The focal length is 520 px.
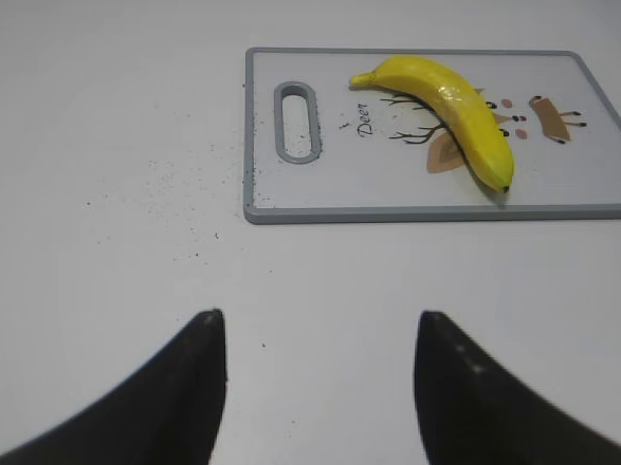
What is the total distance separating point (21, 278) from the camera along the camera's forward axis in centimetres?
37.4

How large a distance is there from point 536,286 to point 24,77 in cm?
49.9

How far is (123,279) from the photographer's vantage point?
37.7 centimetres

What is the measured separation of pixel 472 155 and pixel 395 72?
4.63 inches

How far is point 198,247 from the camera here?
0.395 m

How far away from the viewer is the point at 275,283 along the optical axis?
1.244 ft

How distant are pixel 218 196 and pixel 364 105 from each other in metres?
0.172

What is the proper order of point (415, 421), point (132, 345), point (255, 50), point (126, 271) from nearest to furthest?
point (415, 421), point (132, 345), point (126, 271), point (255, 50)

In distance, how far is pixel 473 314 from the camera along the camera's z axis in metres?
0.370

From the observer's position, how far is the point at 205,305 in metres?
0.367

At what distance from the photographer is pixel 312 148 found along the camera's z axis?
0.457 meters

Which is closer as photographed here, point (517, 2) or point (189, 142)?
point (189, 142)

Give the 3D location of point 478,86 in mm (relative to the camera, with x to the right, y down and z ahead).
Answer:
(169, -147, 518)

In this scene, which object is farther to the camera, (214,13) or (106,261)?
(214,13)

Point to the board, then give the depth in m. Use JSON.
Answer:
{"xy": [277, 202], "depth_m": 0.420}

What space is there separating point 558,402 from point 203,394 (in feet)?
0.997

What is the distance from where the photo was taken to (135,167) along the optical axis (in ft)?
1.450

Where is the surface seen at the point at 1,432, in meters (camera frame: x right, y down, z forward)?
(-0.182, 0.118, 0.313)
